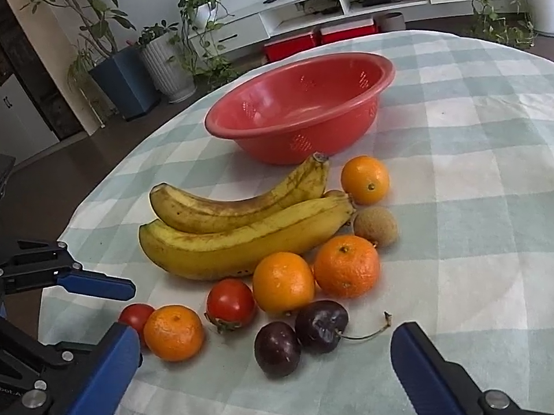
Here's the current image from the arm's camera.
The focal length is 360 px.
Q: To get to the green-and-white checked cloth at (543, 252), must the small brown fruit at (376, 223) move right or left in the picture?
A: right
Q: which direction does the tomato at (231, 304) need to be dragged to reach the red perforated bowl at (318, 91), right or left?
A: right
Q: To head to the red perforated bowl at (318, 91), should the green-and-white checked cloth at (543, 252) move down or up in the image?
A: up
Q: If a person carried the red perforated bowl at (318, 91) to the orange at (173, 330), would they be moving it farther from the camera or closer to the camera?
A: closer
